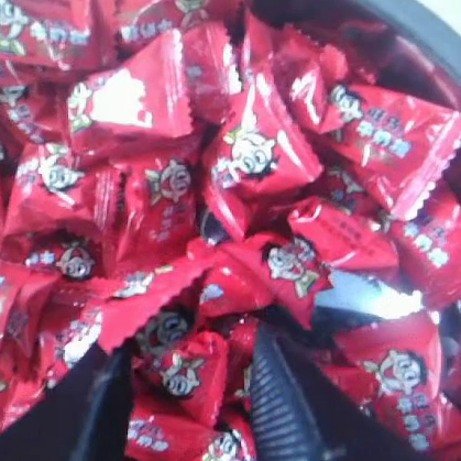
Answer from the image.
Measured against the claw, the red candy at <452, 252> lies right.
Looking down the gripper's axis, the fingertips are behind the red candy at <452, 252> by 3.0 centimetres.
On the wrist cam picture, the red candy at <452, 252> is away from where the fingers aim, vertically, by 1.4 centimetres up.
